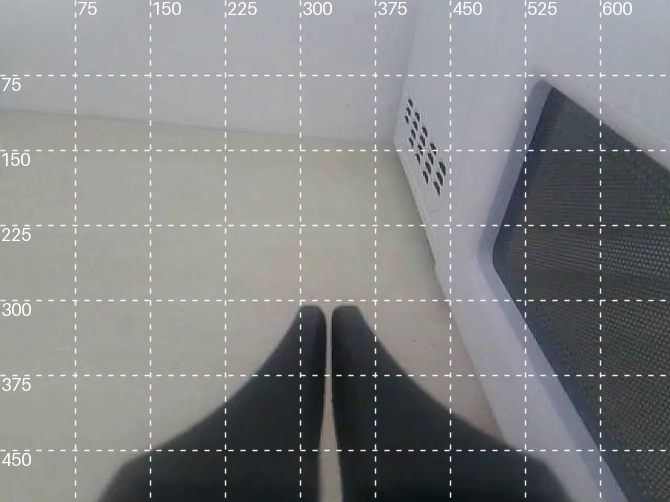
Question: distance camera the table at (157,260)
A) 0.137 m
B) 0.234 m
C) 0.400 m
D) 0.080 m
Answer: C)

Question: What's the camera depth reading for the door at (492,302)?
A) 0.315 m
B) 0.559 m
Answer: A)

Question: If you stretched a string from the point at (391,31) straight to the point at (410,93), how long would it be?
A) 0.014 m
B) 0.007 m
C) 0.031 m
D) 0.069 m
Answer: D)

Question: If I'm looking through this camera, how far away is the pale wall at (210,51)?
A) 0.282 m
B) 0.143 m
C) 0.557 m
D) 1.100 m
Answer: C)

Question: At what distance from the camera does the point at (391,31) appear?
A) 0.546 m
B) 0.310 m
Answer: A)

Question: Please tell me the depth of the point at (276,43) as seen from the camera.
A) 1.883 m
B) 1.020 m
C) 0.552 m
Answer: C)

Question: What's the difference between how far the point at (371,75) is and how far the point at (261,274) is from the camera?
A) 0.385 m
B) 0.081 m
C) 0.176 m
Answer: C)

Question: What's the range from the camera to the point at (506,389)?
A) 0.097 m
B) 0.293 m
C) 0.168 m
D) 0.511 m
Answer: B)

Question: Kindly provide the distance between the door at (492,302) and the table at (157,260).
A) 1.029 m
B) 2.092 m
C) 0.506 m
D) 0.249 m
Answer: D)

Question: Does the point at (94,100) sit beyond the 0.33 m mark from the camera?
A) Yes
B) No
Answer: A)

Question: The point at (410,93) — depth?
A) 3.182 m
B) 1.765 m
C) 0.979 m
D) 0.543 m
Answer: D)

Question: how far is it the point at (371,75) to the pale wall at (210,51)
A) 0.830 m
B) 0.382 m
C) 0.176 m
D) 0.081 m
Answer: C)

